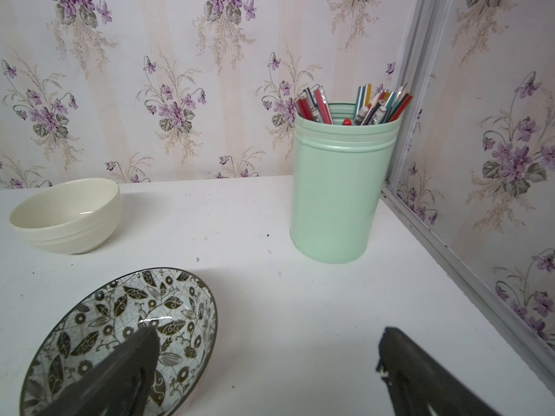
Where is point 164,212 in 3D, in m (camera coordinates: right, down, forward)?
(-0.184, 0.007, 0.369)

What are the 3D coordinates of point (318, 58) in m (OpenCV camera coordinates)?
(0.072, -0.252, 0.425)

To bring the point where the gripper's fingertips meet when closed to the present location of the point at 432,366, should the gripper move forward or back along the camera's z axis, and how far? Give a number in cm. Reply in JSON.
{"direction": "back", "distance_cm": 2.3}

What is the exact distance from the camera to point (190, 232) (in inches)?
13.03

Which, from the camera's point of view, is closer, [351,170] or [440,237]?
[351,170]

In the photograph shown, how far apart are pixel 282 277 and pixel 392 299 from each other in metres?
0.118

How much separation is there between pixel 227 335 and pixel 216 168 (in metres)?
0.345

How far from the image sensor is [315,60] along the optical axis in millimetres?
427

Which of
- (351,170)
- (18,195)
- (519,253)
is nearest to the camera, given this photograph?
(351,170)

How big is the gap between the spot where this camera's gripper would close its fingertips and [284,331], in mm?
139

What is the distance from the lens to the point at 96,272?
271 mm

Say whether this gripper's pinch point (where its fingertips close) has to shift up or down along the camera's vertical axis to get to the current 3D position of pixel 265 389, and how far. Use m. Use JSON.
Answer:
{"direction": "down", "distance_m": 0.082}

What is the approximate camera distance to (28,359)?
0.192 meters

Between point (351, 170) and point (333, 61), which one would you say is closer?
point (351, 170)

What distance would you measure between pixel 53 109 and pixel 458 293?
0.669 metres

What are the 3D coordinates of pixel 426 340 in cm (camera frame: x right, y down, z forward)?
(13.4, 11.2, 22.0)

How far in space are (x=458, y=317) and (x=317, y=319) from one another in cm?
13.8

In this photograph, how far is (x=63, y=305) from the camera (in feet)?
0.769

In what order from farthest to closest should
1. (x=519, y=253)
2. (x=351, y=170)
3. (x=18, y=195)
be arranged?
(x=18, y=195)
(x=519, y=253)
(x=351, y=170)

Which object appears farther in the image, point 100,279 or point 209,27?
point 209,27

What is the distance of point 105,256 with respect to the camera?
11.48 inches

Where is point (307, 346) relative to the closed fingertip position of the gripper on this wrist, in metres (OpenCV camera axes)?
(0.031, 0.065, 0.115)

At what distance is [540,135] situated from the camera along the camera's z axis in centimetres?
27.6

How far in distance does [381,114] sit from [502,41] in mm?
253

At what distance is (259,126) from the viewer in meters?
0.466

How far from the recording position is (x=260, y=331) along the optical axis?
221mm

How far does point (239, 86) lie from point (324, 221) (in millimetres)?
305
